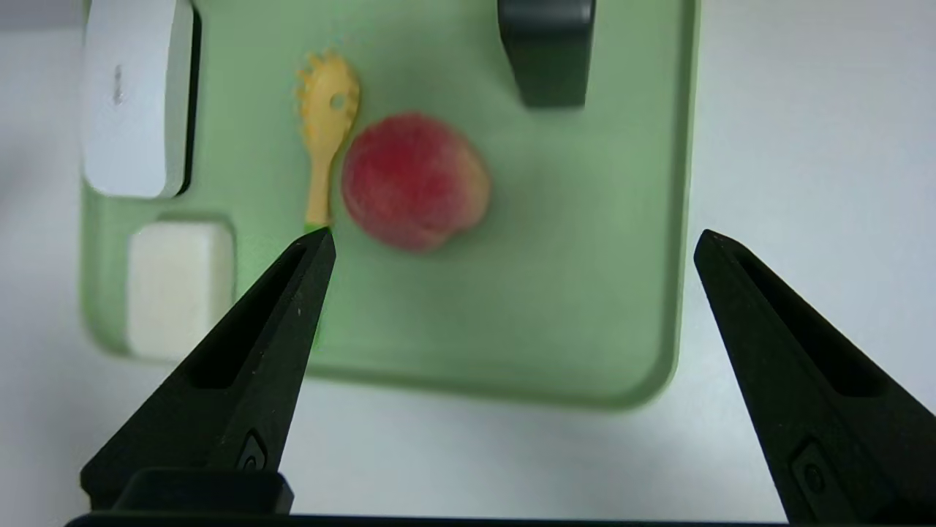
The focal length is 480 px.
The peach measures 69 millimeters across.
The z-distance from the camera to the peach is 212 millimeters.
